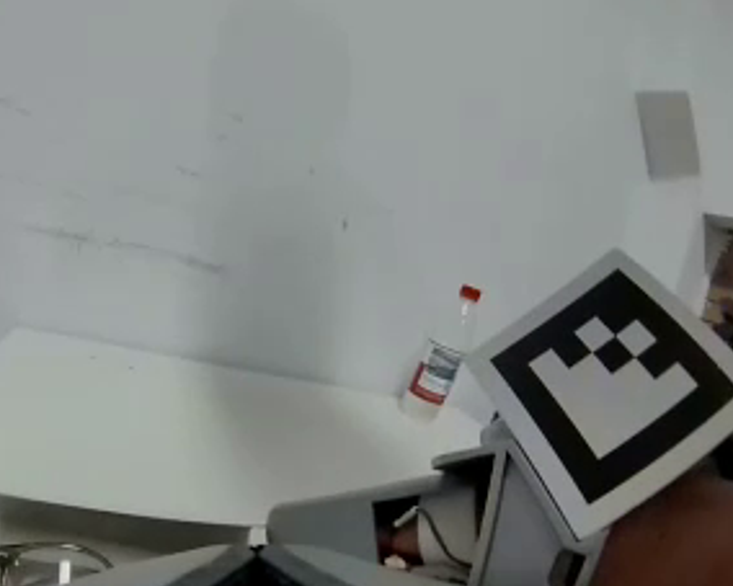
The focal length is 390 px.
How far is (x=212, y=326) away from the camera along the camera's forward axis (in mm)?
537

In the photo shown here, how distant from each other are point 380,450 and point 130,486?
0.321m

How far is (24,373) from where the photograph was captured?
0.983ft

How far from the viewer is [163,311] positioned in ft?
1.631

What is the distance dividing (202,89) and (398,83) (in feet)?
1.011

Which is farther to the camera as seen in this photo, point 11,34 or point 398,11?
point 398,11

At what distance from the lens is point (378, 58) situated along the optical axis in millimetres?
590

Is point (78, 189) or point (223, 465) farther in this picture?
point (78, 189)

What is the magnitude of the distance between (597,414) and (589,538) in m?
0.030

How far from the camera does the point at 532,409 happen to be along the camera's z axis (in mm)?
106

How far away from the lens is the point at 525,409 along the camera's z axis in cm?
10.7

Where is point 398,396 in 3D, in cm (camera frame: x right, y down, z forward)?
(6.5, 19.3, 73.3)

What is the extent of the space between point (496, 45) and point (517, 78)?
2.99 inches

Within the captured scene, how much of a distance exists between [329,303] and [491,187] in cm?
38.5

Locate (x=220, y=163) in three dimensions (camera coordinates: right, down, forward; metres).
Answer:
(-0.193, -0.184, 0.504)

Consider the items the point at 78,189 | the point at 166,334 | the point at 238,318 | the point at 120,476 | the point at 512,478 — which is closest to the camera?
the point at 512,478

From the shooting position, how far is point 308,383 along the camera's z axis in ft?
2.049

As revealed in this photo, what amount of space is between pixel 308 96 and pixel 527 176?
1.548 ft

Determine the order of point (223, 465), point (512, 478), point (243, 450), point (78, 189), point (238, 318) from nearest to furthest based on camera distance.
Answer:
point (512, 478), point (223, 465), point (243, 450), point (78, 189), point (238, 318)

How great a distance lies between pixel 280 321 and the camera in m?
0.590

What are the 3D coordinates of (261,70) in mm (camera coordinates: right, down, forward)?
(-131, -318, 508)

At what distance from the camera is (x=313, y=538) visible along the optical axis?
0.474 ft

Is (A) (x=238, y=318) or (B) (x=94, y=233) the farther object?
(A) (x=238, y=318)
